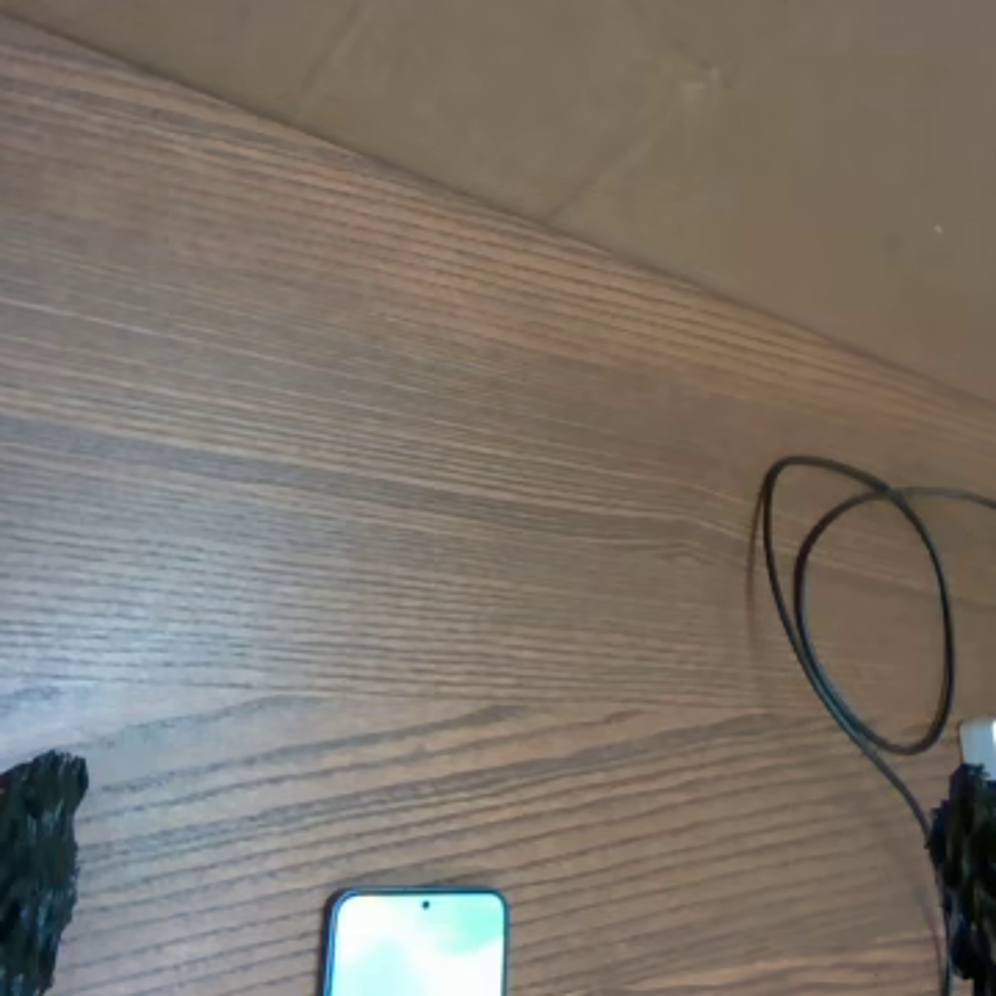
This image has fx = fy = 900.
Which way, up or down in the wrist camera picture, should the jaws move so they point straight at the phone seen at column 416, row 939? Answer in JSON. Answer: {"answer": "down"}
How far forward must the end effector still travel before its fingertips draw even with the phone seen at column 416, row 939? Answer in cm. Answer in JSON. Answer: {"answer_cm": 16}
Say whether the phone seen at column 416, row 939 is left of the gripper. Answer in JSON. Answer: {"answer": true}
